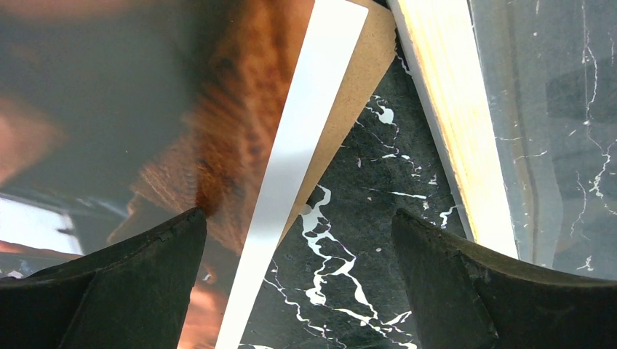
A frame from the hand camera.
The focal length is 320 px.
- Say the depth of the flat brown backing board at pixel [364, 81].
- 4.3 in from the camera.
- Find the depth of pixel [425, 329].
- The camera is 4.3 in from pixel [425, 329].
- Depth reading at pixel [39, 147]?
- 5.1 in, roughly.
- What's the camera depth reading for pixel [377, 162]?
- 5.4 in from the camera.
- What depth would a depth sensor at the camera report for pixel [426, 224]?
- 4.6 in from the camera.
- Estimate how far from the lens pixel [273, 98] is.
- Approximately 4.5 in.
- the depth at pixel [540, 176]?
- About 5.5 in.
